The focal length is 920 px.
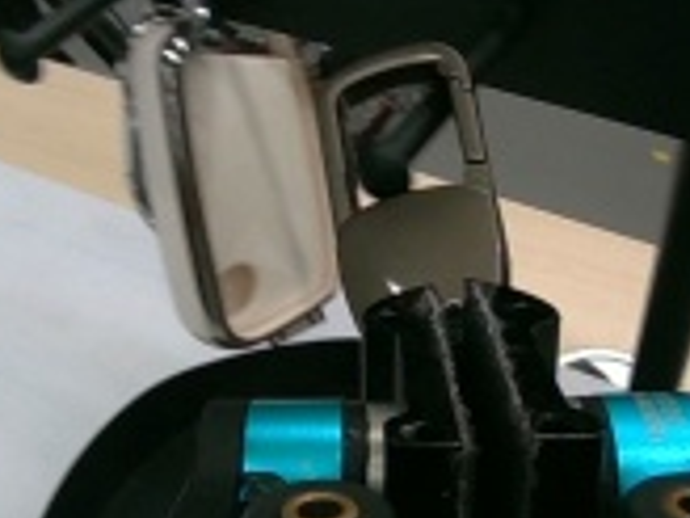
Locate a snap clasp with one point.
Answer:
(414, 90)

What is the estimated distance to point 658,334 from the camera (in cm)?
18.8

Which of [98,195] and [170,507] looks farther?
[98,195]

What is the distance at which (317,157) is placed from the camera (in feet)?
0.65

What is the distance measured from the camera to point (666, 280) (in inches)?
6.89

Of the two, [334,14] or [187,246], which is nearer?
[334,14]

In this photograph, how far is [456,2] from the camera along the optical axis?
14.4 cm

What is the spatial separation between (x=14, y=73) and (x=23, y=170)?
0.946 ft

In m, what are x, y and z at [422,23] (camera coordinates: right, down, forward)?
(0.012, -0.037, 0.149)

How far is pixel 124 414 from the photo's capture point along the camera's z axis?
0.28 metres

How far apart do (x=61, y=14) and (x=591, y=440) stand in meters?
0.11

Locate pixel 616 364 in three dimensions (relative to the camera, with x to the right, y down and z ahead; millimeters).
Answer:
(98, 38, 328)

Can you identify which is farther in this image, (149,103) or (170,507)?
(170,507)

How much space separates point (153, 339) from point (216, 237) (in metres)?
0.16

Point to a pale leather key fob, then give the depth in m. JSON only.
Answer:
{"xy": [233, 195], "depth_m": 0.187}

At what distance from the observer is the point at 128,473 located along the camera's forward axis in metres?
0.29

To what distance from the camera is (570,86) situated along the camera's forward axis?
0.467ft

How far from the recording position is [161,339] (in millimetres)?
341

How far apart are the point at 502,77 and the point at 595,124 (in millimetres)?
1221

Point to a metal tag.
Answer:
(422, 242)
